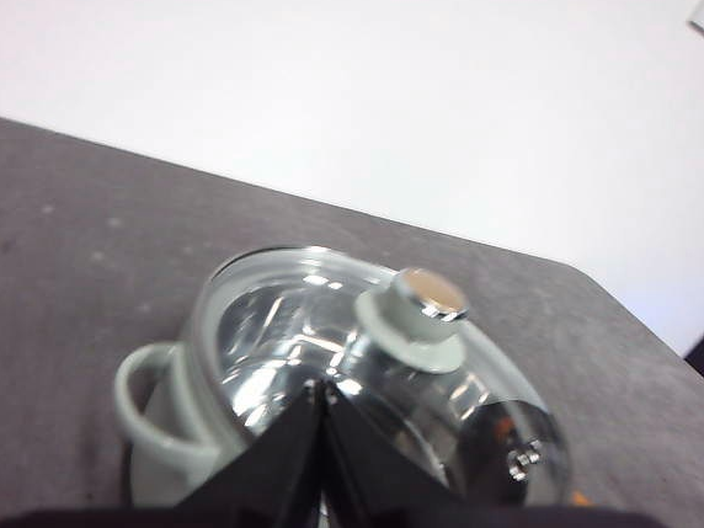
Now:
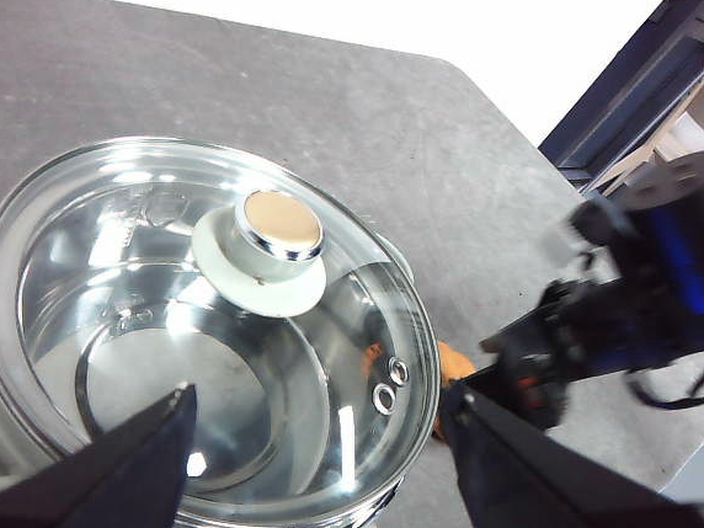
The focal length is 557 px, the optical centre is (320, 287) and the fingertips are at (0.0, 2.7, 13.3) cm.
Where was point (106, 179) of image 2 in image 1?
[293, 275]
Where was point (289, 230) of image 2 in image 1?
[440, 298]
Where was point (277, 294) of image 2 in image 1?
[424, 353]
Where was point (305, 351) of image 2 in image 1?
[422, 449]
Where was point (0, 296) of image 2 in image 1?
[209, 324]
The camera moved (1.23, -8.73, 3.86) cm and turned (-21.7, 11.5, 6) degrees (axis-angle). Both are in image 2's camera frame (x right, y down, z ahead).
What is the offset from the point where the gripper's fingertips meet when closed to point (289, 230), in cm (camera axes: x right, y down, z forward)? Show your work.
In image 1: (440, 298)
Lens distortion: small
Without the rotation = (440, 298) rotated by (21.7, -11.5, -6) degrees = (319, 72)
Parallax in y = 72 - 230 = -158 px
Pixels from centre = 72 - 287 = -215 px
Depth = (focal length × move down - pixels from centre × move ahead) / parallax = (557 × (-8.73) - (-215) × 3.86) / (-158) = (-4862.61 - (-829.9)) / (-158) = -4032.71 / (-158) = 25.5 cm
Right of the camera = (x - centre x) × depth / focal length = (289 - 320) × 25.5 / 557 = -1.4 cm
Down from the camera = (y - centre y) × depth / focal length = (230 - 287) × 25.5 / 557 = -2.6 cm
Offset = (right, down, depth) - fingertips = (-1.4, -2.6, 25.5) - (0.0, 2.7, 13.3) = (-1.4, -5.3, 12.2) cm
Between the fingers? no
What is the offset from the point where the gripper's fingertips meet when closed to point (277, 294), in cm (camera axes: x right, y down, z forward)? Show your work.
In image 1: (424, 353)
Lens distortion: small
Without the rotation = (424, 353) rotated by (21.7, -11.5, -6) degrees = (306, 133)
Parallax in y = 133 - 294 = -161 px
Pixels from centre = 133 - 287 = -154 px
Depth = (focal length × move down - pixels from centre × move ahead) / parallax = (557 × (-8.73) - (-154) × 3.86) / (-161) = (-4862.61 - (-594.44)) / (-161) = -4268.17 / (-161) = 26.5 cm
Right of the camera = (x - centre x) × depth / focal length = (277 - 320) × 26.5 / 557 = -2.0 cm
Down from the camera = (y - centre y) × depth / focal length = (294 - 287) × 26.5 / 557 = 0.3 cm
Offset = (right, down, depth) - fingertips = (-2.0, 0.3, 26.5) - (0.0, 2.7, 13.3) = (-2.0, -2.4, 13.2) cm
Between the fingers? no
